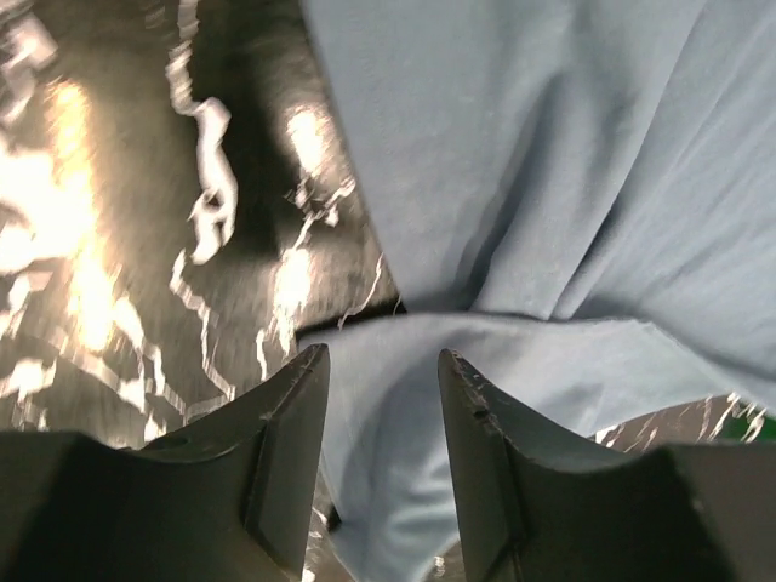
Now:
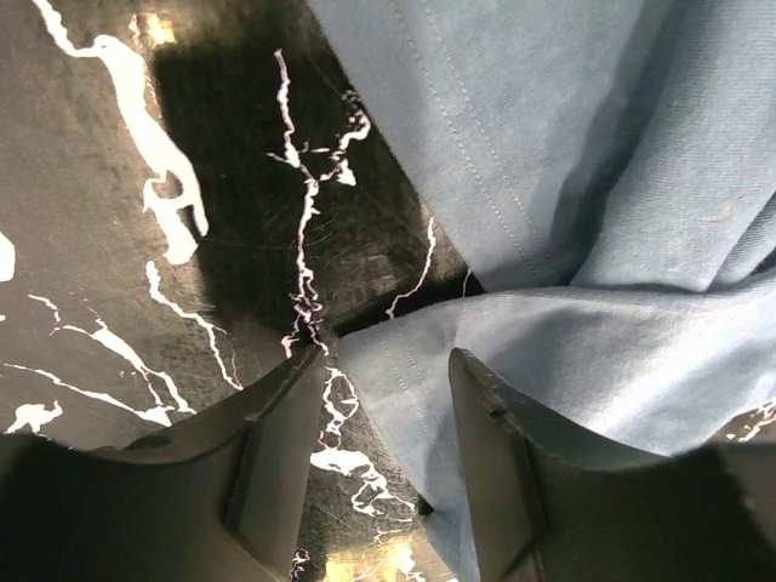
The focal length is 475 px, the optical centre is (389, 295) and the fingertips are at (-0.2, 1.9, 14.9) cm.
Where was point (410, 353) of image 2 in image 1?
[350, 358]
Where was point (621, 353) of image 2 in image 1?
[499, 361]
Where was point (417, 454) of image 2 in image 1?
[339, 458]
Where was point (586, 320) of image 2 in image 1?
[476, 336]
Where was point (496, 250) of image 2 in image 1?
[420, 284]
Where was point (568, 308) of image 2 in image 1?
[465, 327]
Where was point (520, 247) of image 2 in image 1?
[435, 285]
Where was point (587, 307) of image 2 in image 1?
[477, 326]
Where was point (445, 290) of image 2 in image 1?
[381, 312]
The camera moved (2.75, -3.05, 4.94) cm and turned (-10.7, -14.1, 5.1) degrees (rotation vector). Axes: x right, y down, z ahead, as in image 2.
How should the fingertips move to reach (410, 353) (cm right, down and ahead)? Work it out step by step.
Same point in image 1: (350, 358)
Lens distortion: small
Corrected for the turn = (350, 358) rotated by (10.7, 14.1, -5.1) degrees = (470, 267)
Shift in y = 267 − 353 = -86 px
Pixels from centre = 267 − 295 = -28 px
Depth = (focal length × move down − pixels from centre × move ahead) ÷ shift = (475 × (-3.05) − (-28) × 4.94) ÷ (-86) = (-1448.75 − (-138.32)) ÷ (-86) = -1310.43 ÷ (-86) = 15.2 cm
Right of the camera = (x − centre x) × depth ÷ focal length = (410 − 389) × 15.2 ÷ 475 = 0.7 cm
Down from the camera = (y − centre y) × depth ÷ focal length = (353 − 295) × 15.2 ÷ 475 = 1.9 cm
Offset = (right, down, depth) − fingertips = (0.7, 1.9, 15.2) − (-0.2, 1.9, 14.9) = (0.9, 0.0, 0.3) cm
Is that point where the fingertips would close? yes
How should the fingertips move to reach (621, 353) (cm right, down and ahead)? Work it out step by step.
Same point in image 1: (499, 361)
Lens distortion: small
Corrected for the turn = (499, 361) rotated by (10.7, 14.1, -5.1) degrees = (633, 257)
Shift in y = 257 − 353 = -96 px
Pixels from centre = 257 − 295 = -38 px
Depth = (focal length × move down − pixels from centre × move ahead) ÷ shift = (475 × (-3.05) − (-38) × 4.94) ÷ (-96) = (-1448.75 − (-187.72)) ÷ (-96) = -1261.03 ÷ (-96) = 13.1 cm
Right of the camera = (x − centre x) × depth ÷ focal length = (621 − 389) × 13.1 ÷ 475 = 6.4 cm
Down from the camera = (y − centre y) × depth ÷ focal length = (353 − 295) × 13.1 ÷ 475 = 1.6 cm
Offset = (right, down, depth) − fingertips = (6.4, 1.6, 13.1) − (-0.2, 1.9, 14.9) = (6.6, -0.3, -1.8) cm
Is that point where the fingertips would close? no
